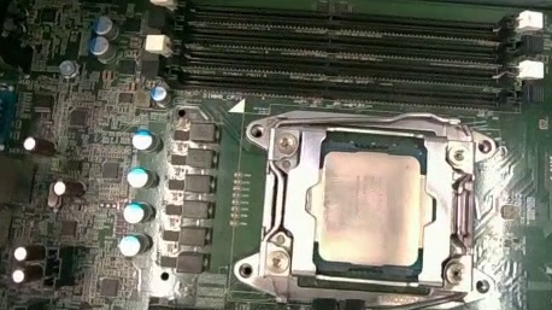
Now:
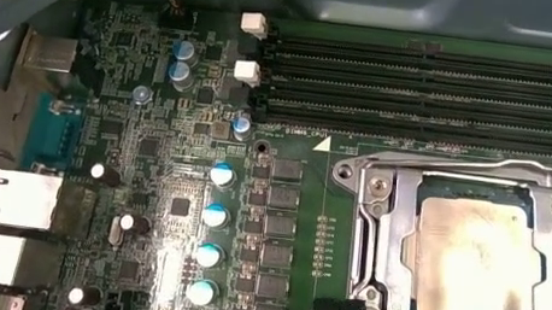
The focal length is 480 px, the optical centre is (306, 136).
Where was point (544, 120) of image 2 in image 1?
[444, 73]
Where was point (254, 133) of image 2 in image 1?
[174, 99]
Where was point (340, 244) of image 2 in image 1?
[254, 196]
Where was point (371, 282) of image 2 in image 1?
[280, 229]
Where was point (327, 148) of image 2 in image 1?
[241, 110]
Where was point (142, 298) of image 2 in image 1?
[82, 252]
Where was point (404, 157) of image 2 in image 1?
[310, 115]
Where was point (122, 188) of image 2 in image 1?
[57, 157]
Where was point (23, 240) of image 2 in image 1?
out of view
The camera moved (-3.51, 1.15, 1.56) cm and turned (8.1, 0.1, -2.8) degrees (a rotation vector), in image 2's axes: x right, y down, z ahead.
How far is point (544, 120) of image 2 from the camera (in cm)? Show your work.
Same point in image 1: (444, 73)
Lens distortion: small
With the camera's turn undone = (444, 73) rotated by (-8.1, -0.1, 2.8) degrees = (443, 148)
Parallax in x = 443 − 544 = -101 px
Pixels from centre = 443 − 306 = 137 px
Depth = (focal length × move right − pixels from centre × move ahead) ÷ parallax = (480 × (-3.51) − 137 × 1.56) ÷ (-101) = (-1684.8 − 213.72) ÷ (-101) = -1898.52 ÷ (-101) = 18.8 cm
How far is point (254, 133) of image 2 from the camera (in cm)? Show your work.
Same point in image 1: (174, 99)
Lens distortion: small
With the camera's turn undone = (174, 99) rotated by (-8.1, -0.1, 2.8) degrees = (174, 161)
Parallax in x = 174 − 254 = -80 px
Pixels from centre = 174 − 306 = -132 px
Depth = (focal length × move right − pixels from centre × move ahead) ÷ parallax = (480 × (-3.51) − (-132) × 1.56) ÷ (-80) = (-1684.8 − (-205.92)) ÷ (-80) = -1478.88 ÷ (-80) = 18.5 cm
